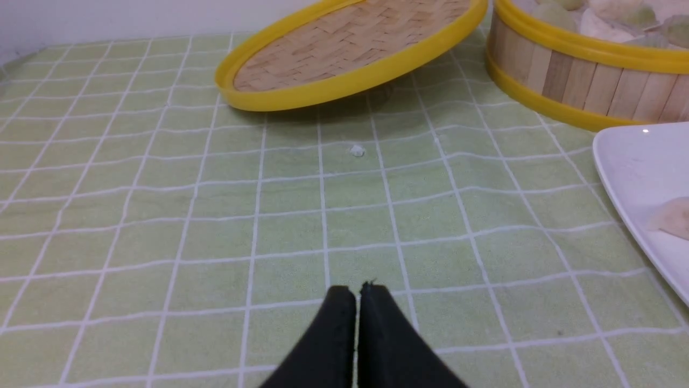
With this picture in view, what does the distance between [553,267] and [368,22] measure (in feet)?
1.12

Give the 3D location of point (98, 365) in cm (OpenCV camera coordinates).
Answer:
(-13.3, 8.9, 26.2)

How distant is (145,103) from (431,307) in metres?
0.34

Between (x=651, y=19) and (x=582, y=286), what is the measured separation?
0.32 m

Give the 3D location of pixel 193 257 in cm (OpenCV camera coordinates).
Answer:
(-10.0, 3.8, 31.7)

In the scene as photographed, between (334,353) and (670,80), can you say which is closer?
(334,353)

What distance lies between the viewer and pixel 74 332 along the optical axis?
27.9 cm

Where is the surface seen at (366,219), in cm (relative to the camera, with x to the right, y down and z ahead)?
(1.4, 1.3, 33.5)

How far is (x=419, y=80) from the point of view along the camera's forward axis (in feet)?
1.55

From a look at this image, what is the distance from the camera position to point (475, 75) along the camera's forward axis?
47.5 cm

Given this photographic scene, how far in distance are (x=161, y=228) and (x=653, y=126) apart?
0.36 m

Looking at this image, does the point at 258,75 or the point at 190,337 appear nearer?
the point at 190,337

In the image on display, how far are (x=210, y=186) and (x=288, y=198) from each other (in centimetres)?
6.3

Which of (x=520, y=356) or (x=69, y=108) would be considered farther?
(x=69, y=108)

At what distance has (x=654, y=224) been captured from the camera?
0.31 m

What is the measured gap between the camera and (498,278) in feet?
0.96

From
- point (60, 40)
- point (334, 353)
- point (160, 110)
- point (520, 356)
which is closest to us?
point (334, 353)

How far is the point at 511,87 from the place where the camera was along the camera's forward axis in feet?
1.44

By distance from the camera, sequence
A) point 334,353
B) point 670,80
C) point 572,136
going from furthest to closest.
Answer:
point 572,136, point 670,80, point 334,353

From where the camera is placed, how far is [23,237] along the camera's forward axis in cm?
33.9

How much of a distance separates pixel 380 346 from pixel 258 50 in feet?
1.62

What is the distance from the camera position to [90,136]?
1.413 feet

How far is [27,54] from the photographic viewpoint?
0.58 meters
